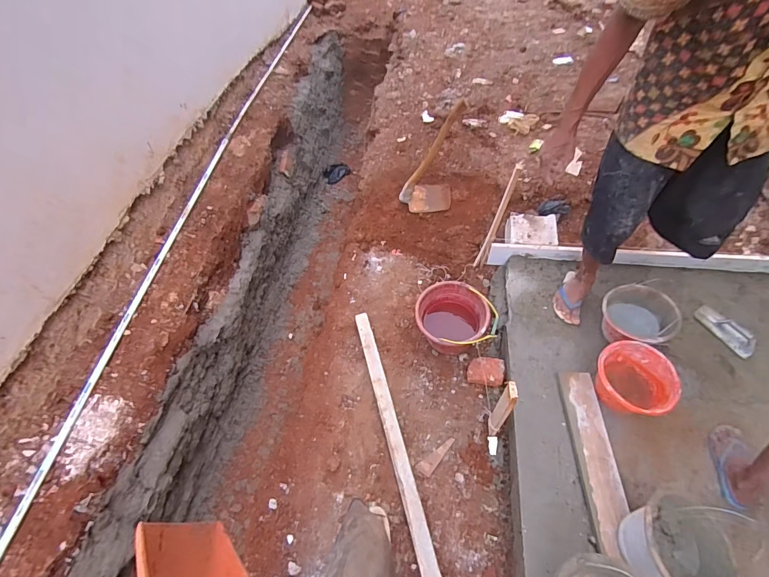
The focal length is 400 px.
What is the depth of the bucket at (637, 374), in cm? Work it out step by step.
Edges: (594, 381), (681, 381)
Actual span: about 28.8 cm
Span in pixels = 681 - 594 = 87 px
Depth = focal length * actual span / span in pixels = 400 * 28.8 / 87 = 132.4 cm
